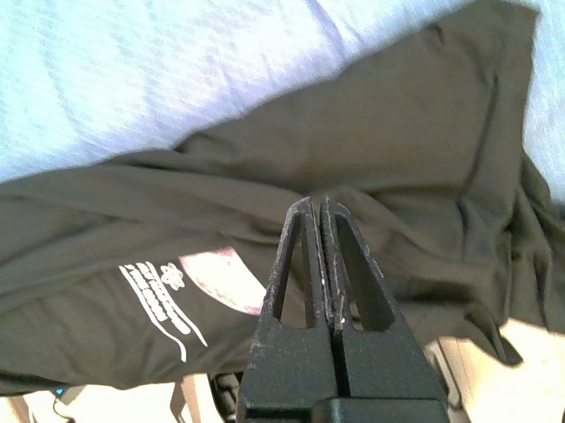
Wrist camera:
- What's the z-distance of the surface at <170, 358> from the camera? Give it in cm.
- 35.7 cm
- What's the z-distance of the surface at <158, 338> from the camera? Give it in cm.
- 35.1 cm
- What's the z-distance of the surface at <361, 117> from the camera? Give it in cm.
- 24.4 cm
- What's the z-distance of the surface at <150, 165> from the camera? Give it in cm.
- 29.0 cm
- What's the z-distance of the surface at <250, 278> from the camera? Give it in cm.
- 30.9 cm
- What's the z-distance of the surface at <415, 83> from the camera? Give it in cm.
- 23.4 cm
